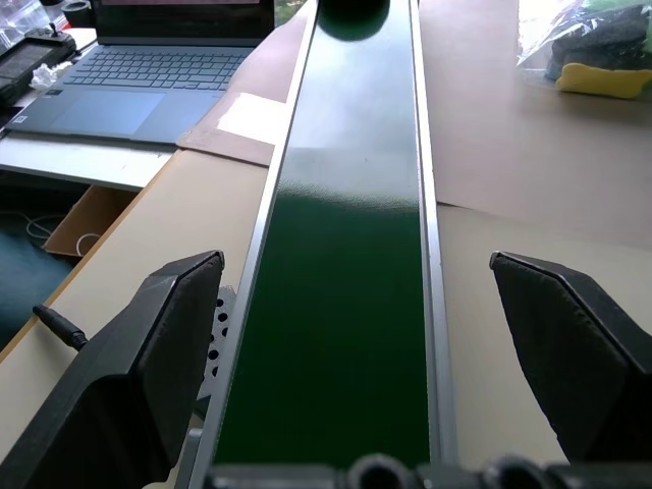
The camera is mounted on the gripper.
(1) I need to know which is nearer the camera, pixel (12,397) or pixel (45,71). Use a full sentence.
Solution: Comparing pixel (12,397) with pixel (45,71), the nearer to the camera is pixel (12,397).
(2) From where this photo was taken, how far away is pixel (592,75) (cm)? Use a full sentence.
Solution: Pixel (592,75) sits 34.9 centimetres from the camera.
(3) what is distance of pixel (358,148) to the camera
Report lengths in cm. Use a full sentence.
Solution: As far as I can tell, pixel (358,148) is 23.7 centimetres from the camera.
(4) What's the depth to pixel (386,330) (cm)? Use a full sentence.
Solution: Pixel (386,330) is at a depth of 16.6 centimetres.
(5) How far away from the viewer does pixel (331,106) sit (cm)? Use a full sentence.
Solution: Looking through the camera, pixel (331,106) is about 26.6 centimetres away.
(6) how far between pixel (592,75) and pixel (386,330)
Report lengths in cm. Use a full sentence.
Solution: The vector from pixel (592,75) to pixel (386,330) has a length of 33.7 centimetres.
